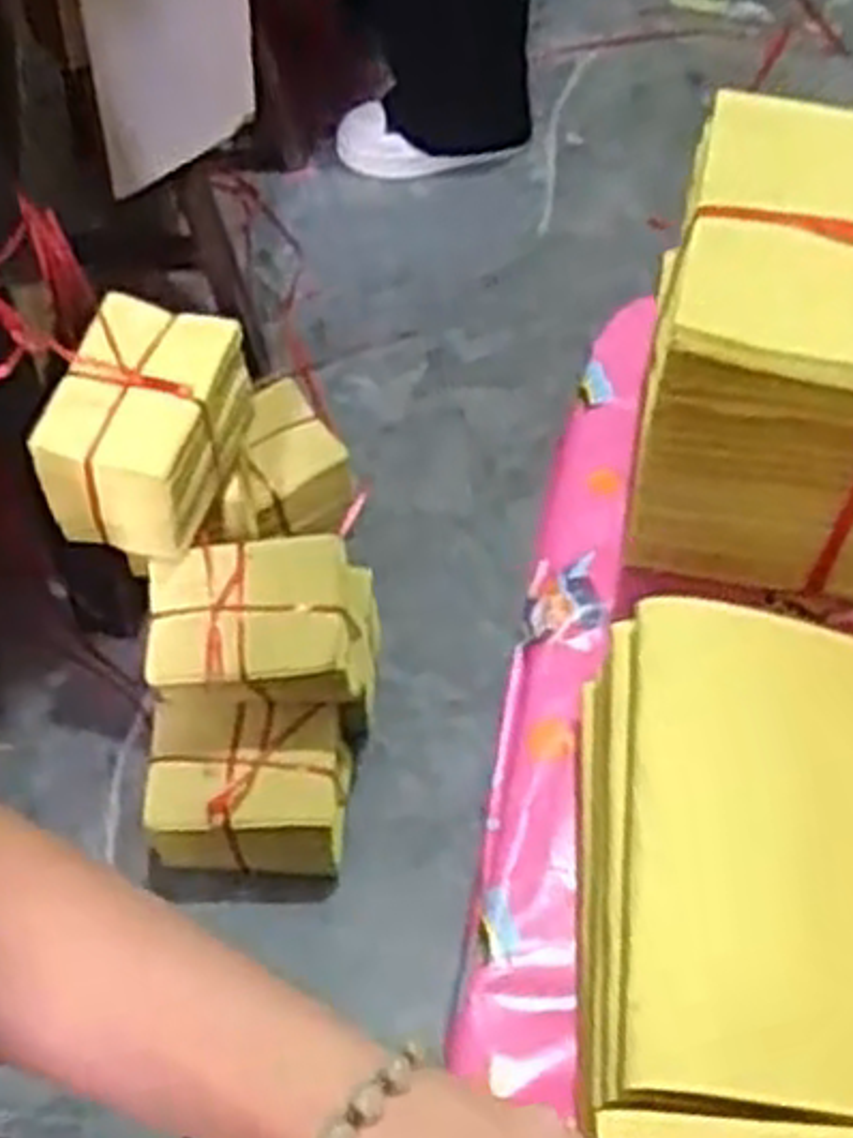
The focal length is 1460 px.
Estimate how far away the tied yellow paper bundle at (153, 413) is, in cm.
122.4
